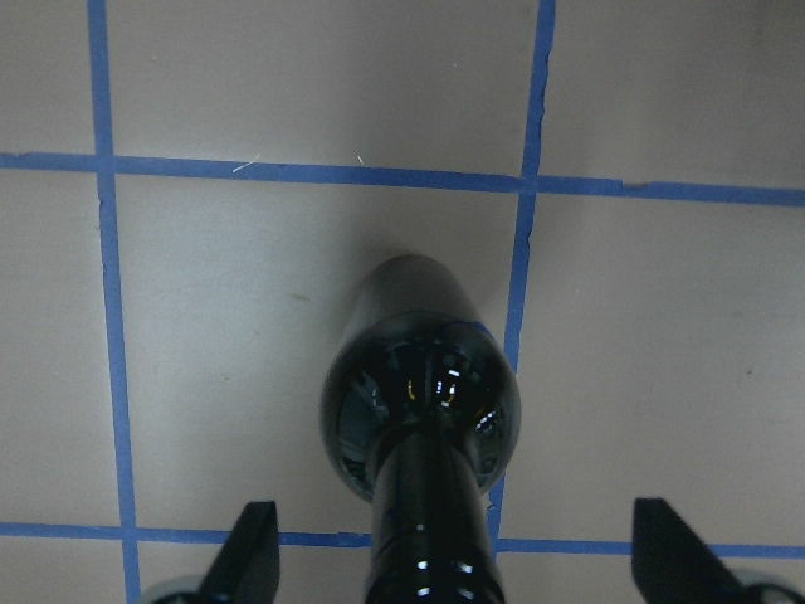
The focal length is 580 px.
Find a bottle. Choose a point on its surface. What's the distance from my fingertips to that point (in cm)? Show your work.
Where the fingertips would meet: pixel (451, 513), depth ~ 16.0 cm
Bottle: pixel (420, 399), depth ~ 17.5 cm
Ahead = object depth - fingertip depth = 17.5 - 16.0 = 1.5 cm
Right of the fingertips ~ -0.8 cm
Down from the fingertips ~ -2.9 cm
Straight-line distance = sqrt(ahead**2 + right**2 + down**2) = sqrt(1.5**2 + (-0.8)**2 + (-2.9)**2) = 3.4 cm
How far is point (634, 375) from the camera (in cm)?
36.5
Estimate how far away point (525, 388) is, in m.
0.366
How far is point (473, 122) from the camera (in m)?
0.327
